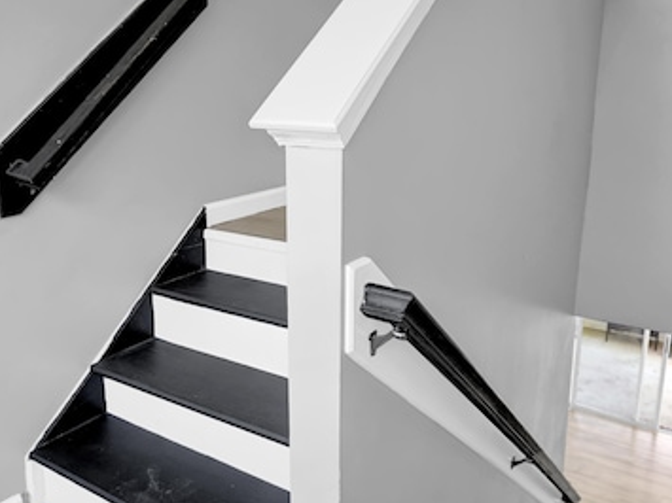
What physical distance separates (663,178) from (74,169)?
2.35 meters

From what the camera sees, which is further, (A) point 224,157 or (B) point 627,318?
(B) point 627,318

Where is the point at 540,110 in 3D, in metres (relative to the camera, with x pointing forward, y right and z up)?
(2.02, 0.65, 0.46)

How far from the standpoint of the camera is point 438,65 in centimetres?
131

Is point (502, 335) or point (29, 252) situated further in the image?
point (502, 335)

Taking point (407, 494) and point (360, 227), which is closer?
point (360, 227)

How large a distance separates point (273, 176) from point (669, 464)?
6.67m

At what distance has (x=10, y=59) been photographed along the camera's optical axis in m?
1.53

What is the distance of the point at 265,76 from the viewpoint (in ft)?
7.97

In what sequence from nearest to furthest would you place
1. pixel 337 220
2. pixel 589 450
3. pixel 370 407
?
pixel 337 220 → pixel 370 407 → pixel 589 450

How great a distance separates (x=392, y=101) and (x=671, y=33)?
1957mm

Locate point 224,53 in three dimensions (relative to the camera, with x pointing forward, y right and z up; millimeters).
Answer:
(2223, -413, 727)

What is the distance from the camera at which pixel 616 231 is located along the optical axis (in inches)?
112

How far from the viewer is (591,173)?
282 centimetres

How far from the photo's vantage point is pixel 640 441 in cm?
782

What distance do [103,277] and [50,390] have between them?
14.2 inches

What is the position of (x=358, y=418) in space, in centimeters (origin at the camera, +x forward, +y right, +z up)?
(123, 4, -33)

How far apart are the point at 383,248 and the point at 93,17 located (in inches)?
45.9

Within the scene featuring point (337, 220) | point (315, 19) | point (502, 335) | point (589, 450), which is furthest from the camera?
point (589, 450)

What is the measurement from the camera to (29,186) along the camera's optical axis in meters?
1.57

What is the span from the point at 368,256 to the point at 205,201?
4.04 ft

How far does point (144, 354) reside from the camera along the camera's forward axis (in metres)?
1.95

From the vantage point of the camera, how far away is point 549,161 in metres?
2.21
